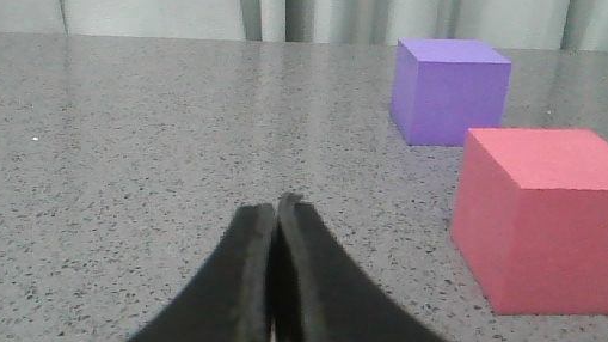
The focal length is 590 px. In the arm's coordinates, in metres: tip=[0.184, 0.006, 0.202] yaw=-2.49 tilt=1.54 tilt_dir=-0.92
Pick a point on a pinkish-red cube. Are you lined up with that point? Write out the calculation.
Pinkish-red cube: at (553, 215)
Where the gripper would land if lowered vertically: below the image
Gap right in the image ≈ 0.111 m
Gap up in the image ≈ 0.099 m
Image right, in the arm's axes = (cos(yaw), sin(yaw)) = (cos(-2.49), sin(-2.49)) = (-0.795, -0.606)
Image up, in the arm's axes = (-sin(yaw), cos(yaw)) = (0.606, -0.795)
Move = gap right × image right + gap up × image up = 0.111 × (-0.795, -0.606) + 0.099 × (0.606, -0.795) = (-0.028, -0.146) m
New position = tip + move = (0.184, 0.006) + (-0.028, -0.146) = (0.156, -0.140) m
Length of the move = √((-0.028)² + (-0.146)²) = 0.149 m
Lined up (within 0.02 m)? 0.149 ≥ 0.02, so no
